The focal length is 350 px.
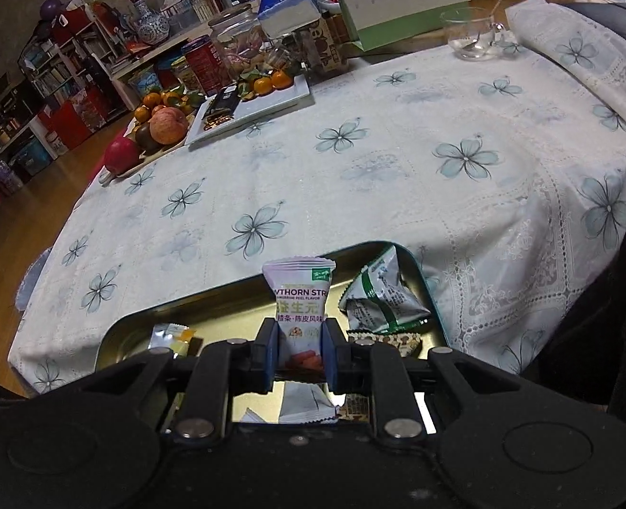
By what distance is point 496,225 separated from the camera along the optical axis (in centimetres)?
29.9

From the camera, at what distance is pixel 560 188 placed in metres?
0.27

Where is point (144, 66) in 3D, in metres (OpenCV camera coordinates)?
(-1.303, -1.449, 2.262)

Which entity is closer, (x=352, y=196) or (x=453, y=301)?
(x=453, y=301)

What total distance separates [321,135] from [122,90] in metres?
2.58

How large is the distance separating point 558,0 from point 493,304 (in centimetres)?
260.4

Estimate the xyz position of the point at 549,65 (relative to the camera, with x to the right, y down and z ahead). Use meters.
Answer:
(0.389, -0.300, 0.424)

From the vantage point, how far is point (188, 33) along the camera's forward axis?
2149mm

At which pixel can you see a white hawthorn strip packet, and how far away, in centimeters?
(299, 303), 15.5 centimeters

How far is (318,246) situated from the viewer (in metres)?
0.36

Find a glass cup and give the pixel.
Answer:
[471,34]

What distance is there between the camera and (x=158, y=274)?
0.42m

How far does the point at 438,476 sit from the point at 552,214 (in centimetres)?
31.0

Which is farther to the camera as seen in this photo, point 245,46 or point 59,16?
point 59,16

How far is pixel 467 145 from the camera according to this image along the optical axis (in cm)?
37.9

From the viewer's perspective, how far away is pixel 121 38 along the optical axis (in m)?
2.27

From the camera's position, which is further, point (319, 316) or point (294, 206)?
point (294, 206)

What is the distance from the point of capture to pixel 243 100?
70.1cm

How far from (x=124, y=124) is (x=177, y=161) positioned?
2196mm

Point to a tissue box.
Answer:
(290, 5)
